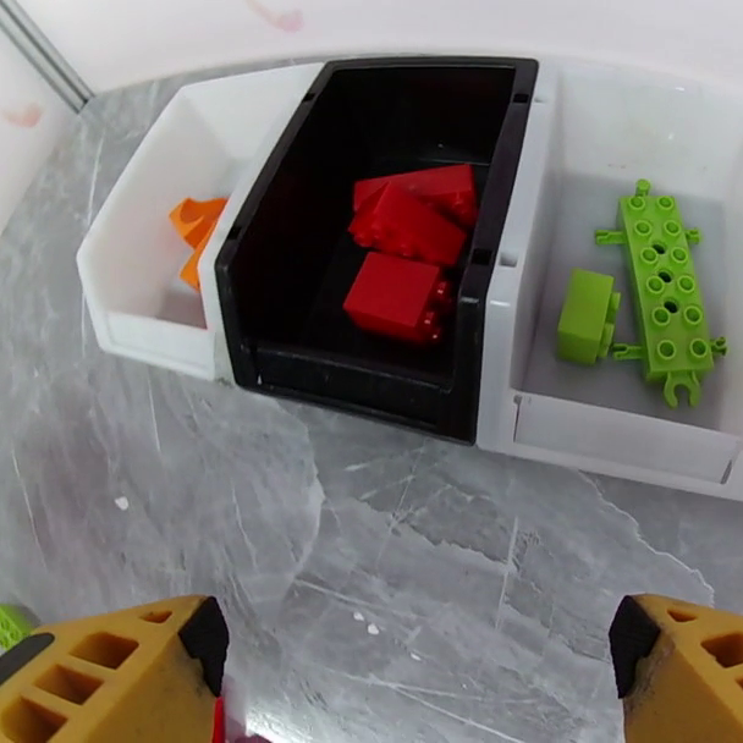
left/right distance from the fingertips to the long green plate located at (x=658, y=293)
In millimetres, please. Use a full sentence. Compared with the fingertips, the long green plate located at (x=658, y=293) sits off to the side by 110 millimetres to the right.
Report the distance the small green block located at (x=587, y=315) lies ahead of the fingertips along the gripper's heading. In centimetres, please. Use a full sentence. Along the tool axis, the small green block located at (x=587, y=315) sits beyond the tool tip by 13.9 centimetres.
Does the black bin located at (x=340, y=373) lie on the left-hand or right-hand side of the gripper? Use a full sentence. For alignment with the black bin located at (x=340, y=373), the direction of travel is left.
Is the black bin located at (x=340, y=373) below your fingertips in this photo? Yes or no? No.
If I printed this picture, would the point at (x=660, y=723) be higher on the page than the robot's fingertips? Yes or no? No.
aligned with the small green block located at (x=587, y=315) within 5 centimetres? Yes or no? no
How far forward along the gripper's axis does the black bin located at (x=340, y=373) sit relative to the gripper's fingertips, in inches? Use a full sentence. The gripper's remaining advance to be level with the black bin located at (x=340, y=373) is 5.3 inches.
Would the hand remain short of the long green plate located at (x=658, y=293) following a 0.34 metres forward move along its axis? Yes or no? no
